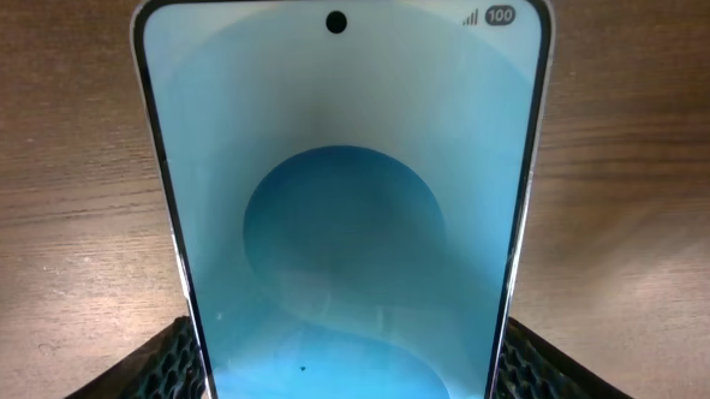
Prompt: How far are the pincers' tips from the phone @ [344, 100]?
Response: 58 mm

